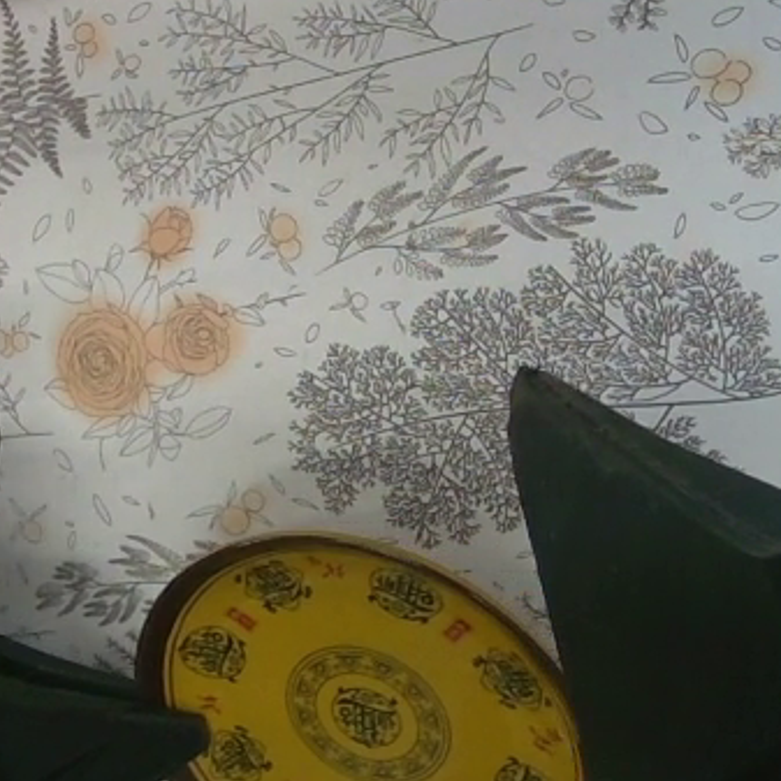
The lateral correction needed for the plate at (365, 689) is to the right.
